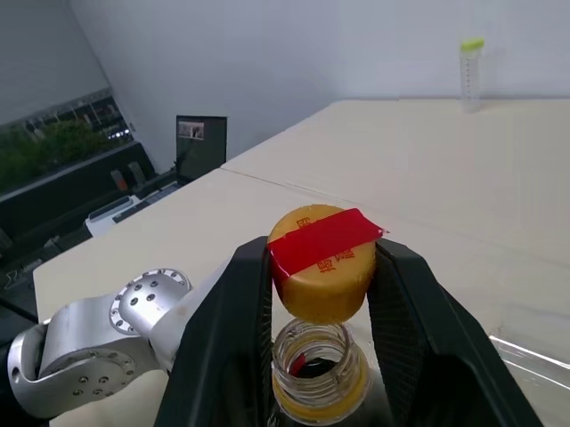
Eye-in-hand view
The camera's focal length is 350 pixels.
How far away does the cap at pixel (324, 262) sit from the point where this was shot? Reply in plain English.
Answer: The cap at pixel (324, 262) appears at a camera distance of 0.083 m.
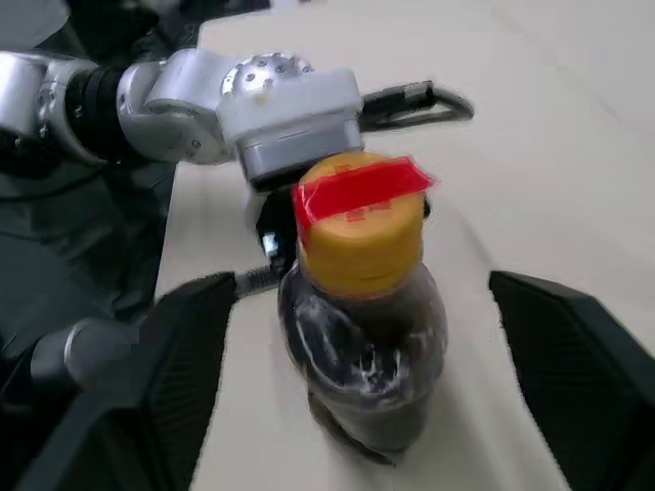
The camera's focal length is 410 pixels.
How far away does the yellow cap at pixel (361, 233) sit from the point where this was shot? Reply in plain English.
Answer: The yellow cap at pixel (361, 233) appears at a camera distance of 0.083 m.
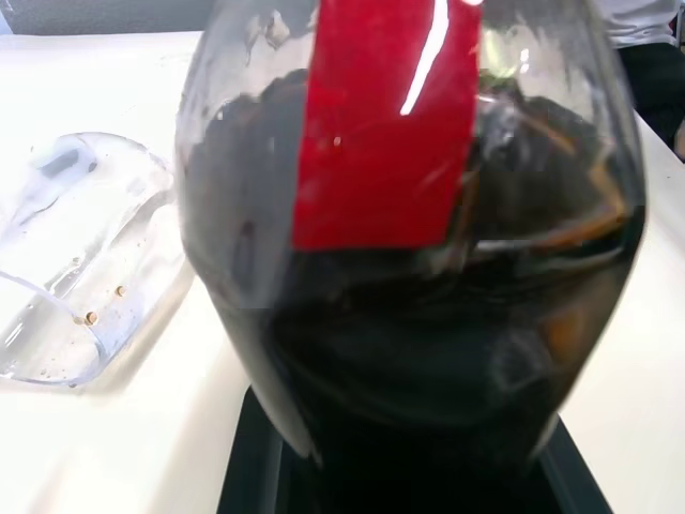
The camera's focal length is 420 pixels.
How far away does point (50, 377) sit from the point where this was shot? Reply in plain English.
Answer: Point (50, 377) appears at a camera distance of 0.153 m.
